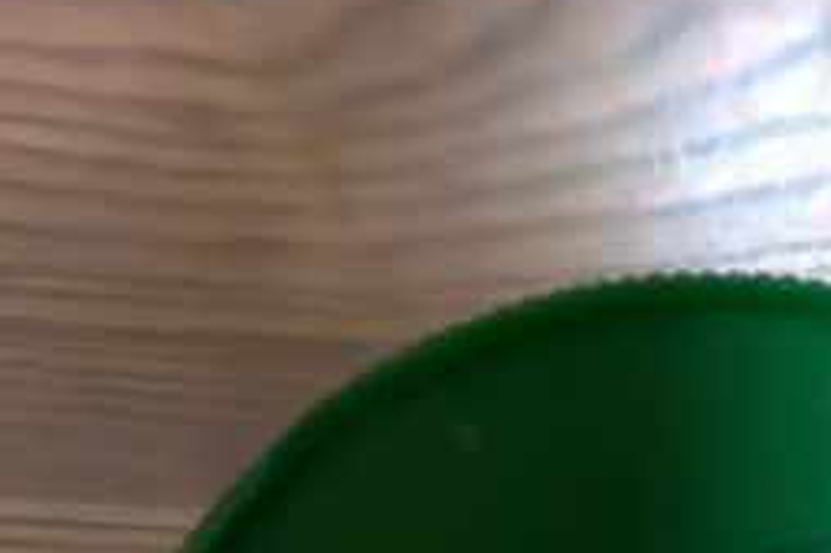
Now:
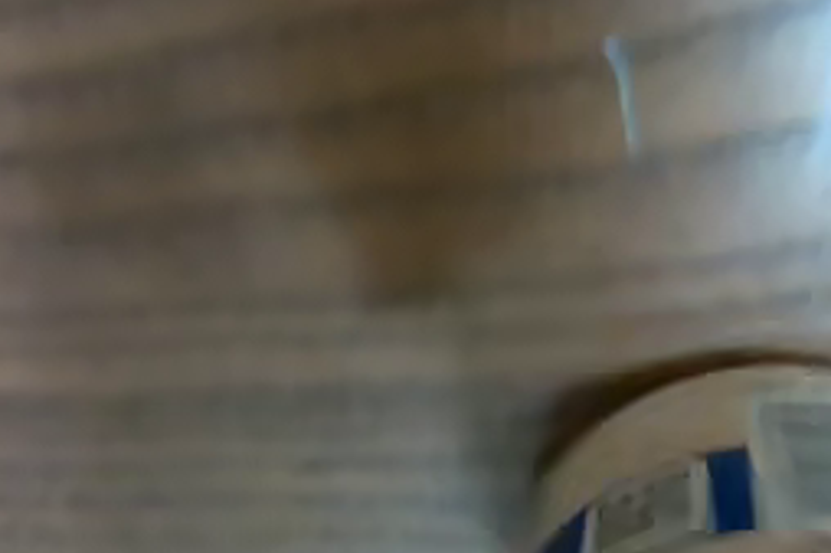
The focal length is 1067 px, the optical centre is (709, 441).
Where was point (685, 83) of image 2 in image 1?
[722, 169]
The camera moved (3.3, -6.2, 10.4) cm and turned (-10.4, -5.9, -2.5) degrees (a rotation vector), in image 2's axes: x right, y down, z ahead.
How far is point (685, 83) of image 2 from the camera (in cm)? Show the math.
Match in image 1: (722, 169)
Lens distortion: small
With the camera's turn undone = (722, 169) rotated by (10.4, 5.9, 2.5) degrees = (855, -49)
Shift in x = 855 - 685 = 170 px
Pixels from centre = 855 - 709 = 146 px
Depth = (focal length · move right - pixels from centre · move ahead) / shift = (1067 · 3.3 - 146 · 10.4) / 170 = (3521.1 - 1518.4) / 170 = 2002.7 / 170 = 11.8 cm
